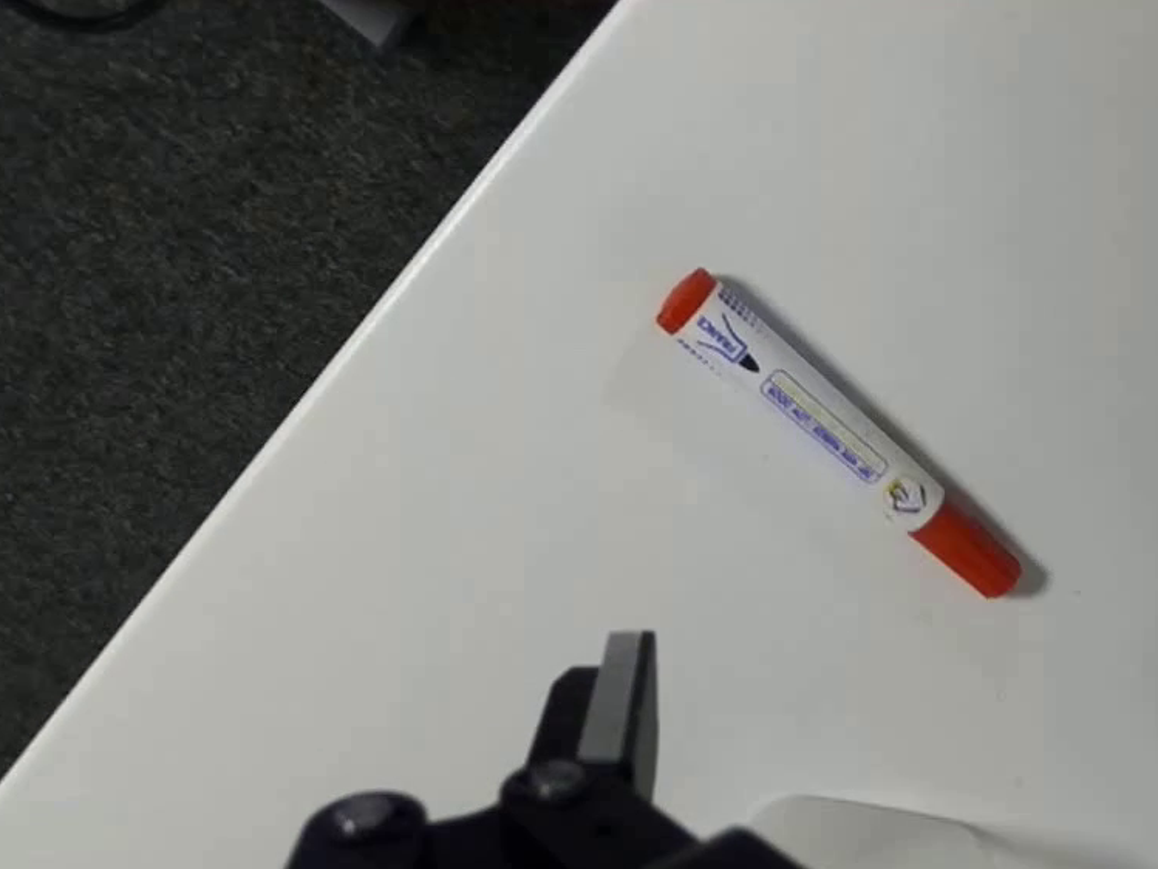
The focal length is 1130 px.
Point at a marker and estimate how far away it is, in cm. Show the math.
Location: (708, 319)
Endpoints: (676, 287), (1000, 595)
Span in the image = sqrt((1000 - 676)^2 + (595 - 287)^2) = 447 px
True span: about 13.5 cm
Depth = focal length * true span / span in the image = 1130 * 13.5 / 447 = 34.1 cm
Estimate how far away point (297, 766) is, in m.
0.363
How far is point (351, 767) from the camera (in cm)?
36.4
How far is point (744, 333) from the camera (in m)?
0.315
